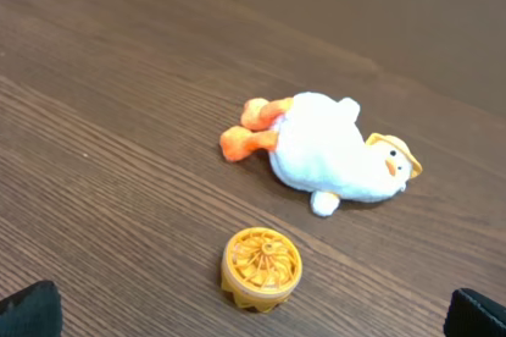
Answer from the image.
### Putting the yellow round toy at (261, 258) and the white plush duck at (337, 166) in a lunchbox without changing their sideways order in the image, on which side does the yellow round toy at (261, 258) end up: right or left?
left

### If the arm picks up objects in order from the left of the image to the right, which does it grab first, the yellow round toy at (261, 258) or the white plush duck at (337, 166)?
the yellow round toy

